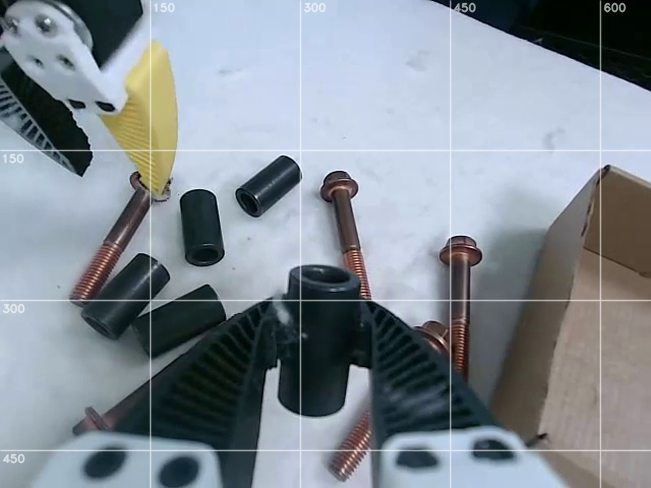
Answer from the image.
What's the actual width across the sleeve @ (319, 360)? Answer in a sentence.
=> Edge to edge, the sleeve @ (319, 360) spans 0.9 inches.
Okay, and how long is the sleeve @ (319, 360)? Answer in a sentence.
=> Measured end to end, the sleeve @ (319, 360) is approximately 1.7 inches.
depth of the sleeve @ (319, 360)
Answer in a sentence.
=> The picture puts the sleeve @ (319, 360) at a depth of 4.8 inches.
